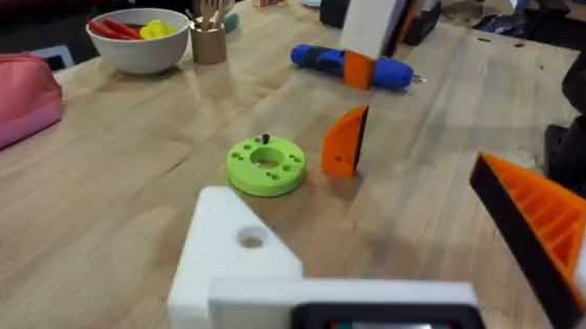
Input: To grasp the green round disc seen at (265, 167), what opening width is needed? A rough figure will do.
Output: 0.08 m
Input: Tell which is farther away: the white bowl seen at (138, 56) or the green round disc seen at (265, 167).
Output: the white bowl
